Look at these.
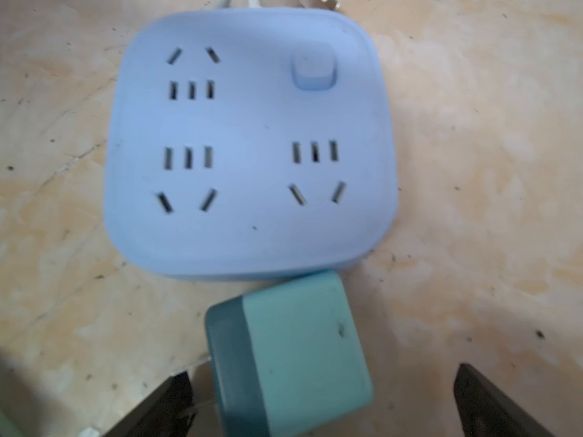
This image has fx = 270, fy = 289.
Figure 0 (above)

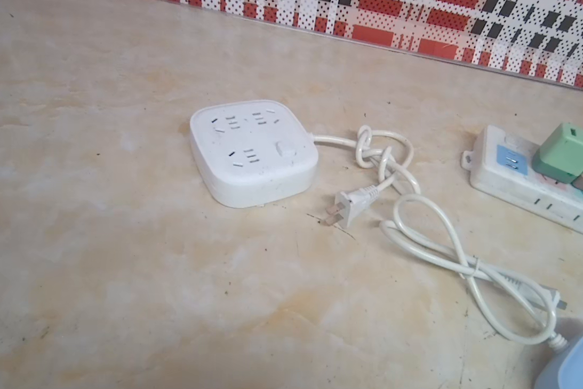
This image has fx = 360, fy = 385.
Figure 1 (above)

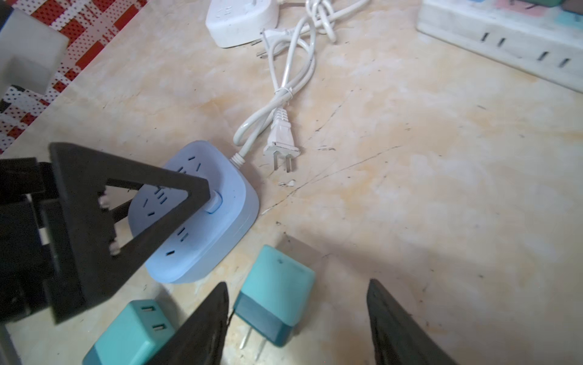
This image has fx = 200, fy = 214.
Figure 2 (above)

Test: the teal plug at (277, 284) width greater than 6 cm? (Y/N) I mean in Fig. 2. N
